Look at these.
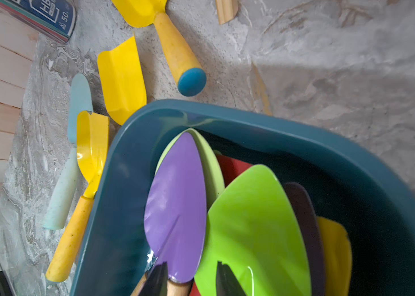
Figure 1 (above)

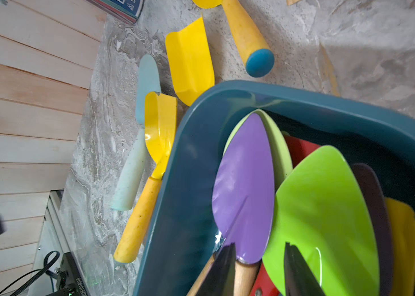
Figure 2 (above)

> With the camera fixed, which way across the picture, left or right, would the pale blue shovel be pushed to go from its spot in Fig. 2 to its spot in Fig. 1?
Left.
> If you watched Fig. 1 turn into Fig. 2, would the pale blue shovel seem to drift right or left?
Right.
